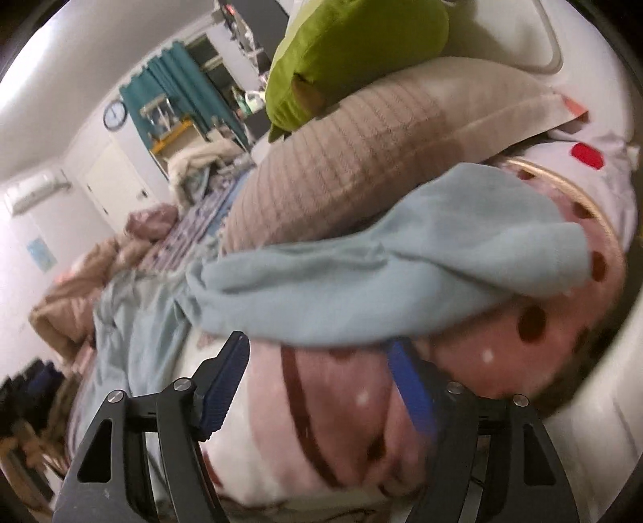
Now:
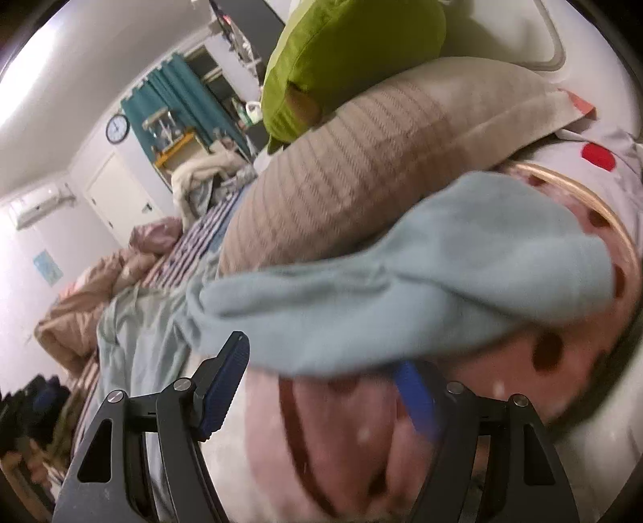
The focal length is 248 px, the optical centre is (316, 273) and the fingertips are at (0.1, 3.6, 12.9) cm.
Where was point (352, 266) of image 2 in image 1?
[351, 244]
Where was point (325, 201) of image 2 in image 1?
[328, 184]
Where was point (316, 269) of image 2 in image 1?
[318, 247]
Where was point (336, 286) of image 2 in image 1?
[337, 262]
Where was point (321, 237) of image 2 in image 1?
[322, 218]
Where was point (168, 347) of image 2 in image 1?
[168, 325]
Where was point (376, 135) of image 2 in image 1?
[377, 126]
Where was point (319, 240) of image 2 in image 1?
[321, 221]
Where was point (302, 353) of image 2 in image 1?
[304, 324]
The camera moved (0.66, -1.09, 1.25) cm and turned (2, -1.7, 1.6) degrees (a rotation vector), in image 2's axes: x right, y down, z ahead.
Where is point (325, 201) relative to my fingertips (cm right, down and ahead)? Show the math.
Same point in image 1: (328, 184)
Lens distortion: small
Without the rotation = (328, 184) rotated by (-2, 1.7, -1.6) degrees = (333, 193)
Shift in x = 333 - 325 = 8 px, too small to triangulate
Depth: about 18.6 cm
Right of the camera: about 0.7 cm
Down from the camera: about -5.6 cm
From the fingertips = (right, down, depth) - fingertips = (0.7, -5.6, 18.6) - (0.1, 3.6, 12.9) = (0.6, -9.2, 5.7) cm
Between the fingers? no
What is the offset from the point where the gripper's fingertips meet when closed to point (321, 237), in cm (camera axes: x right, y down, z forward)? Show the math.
Same point in image 1: (322, 218)
Lens distortion: too large to triangulate
Depth: about 19.3 cm
Right of the camera = (x - centre x) * depth / focal length = (321 - 316) * 19.3 / 248 = 0.4 cm
Down from the camera = (y - centre y) * depth / focal length = (237 - 273) * 19.3 / 248 = -2.8 cm
From the fingertips = (right, down, depth) - fingertips = (0.4, -2.8, 19.3) - (0.1, 3.6, 12.9) = (0.3, -6.4, 6.4) cm
Between the fingers? no
